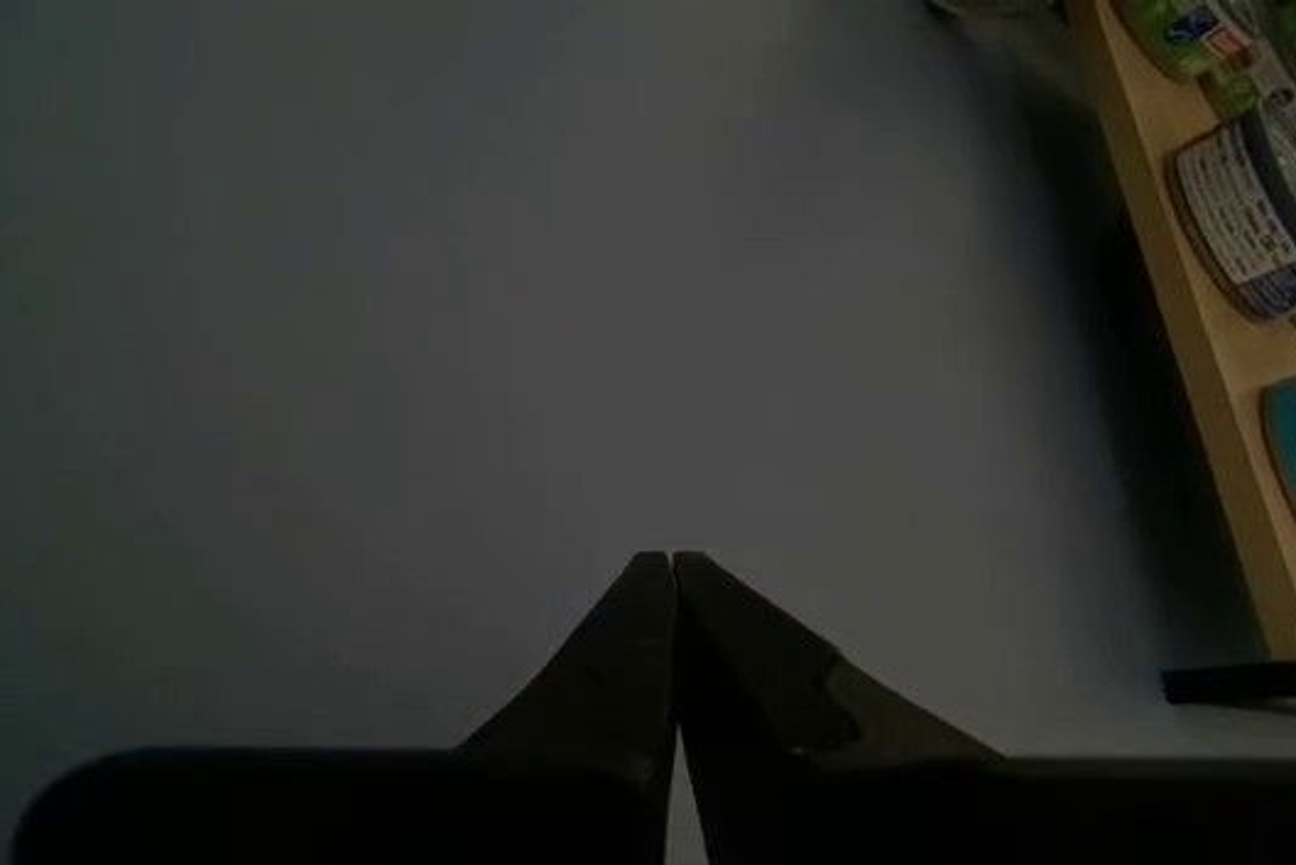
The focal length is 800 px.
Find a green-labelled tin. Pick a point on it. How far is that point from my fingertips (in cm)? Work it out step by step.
Where the fingertips would meet: at (669, 582), depth: about 10.9 cm
Green-labelled tin: at (1191, 35), depth: about 35.8 cm
Ahead = object depth - fingertip depth = 35.8 - 10.9 = 24.9 cm
Right of the fingertips: about 26.2 cm
Down from the fingertips: about -20.6 cm
Distance = sqrt(ahead^2 + right^2 + down^2) = sqrt(24.9^2 + 26.2^2 + (-20.6)^2) = 41.6 cm
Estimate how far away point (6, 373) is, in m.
0.116
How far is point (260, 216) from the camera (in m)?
0.146
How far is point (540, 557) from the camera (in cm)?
15.5
